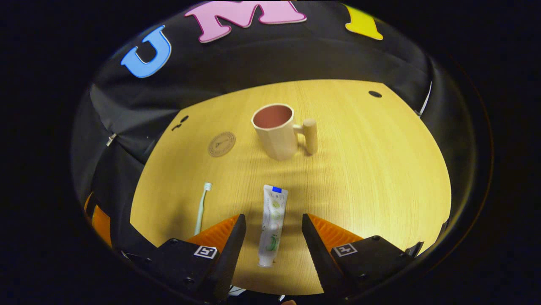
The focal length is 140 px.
the surface at [372, 159] distance from viewpoint: 23.5 cm
the surface at [357, 182] distance from viewpoint: 21.9 cm
the surface at [169, 190] distance from viewpoint: 31.6 cm
the surface at [264, 137] distance from viewpoint: 24.4 cm
the surface at [269, 138] distance from viewpoint: 24.1 cm
the surface at [187, 241] distance from viewpoint: 7.4 cm
depth at the surface at [211, 112]: 51.4 cm
the surface at [357, 182] distance from the surface at [372, 159]: 7.7 cm
